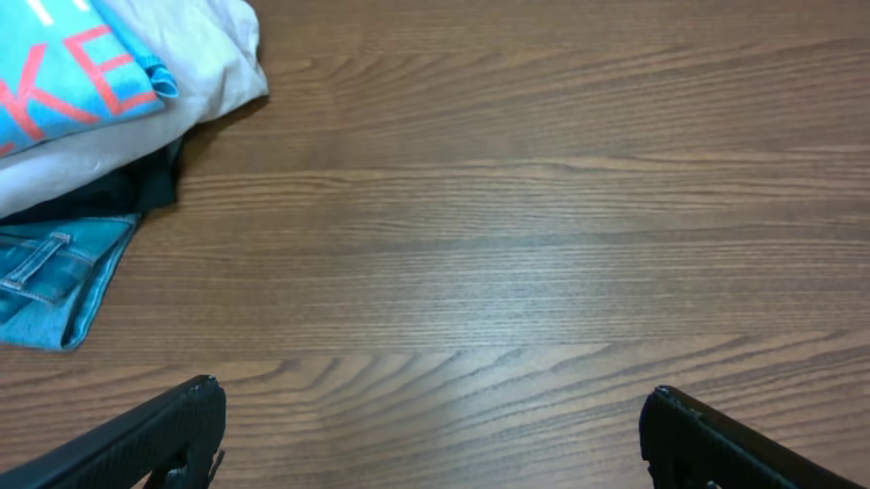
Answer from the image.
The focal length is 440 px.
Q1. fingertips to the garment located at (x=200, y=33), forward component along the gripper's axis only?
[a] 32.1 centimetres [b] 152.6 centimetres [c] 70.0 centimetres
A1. a

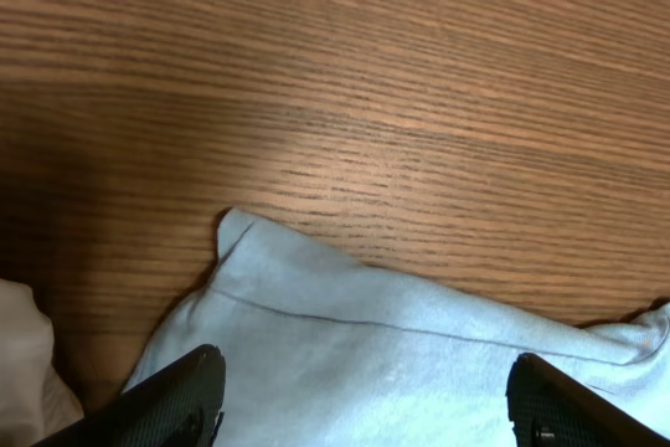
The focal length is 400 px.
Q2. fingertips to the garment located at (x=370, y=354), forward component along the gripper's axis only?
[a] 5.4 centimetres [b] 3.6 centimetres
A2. a

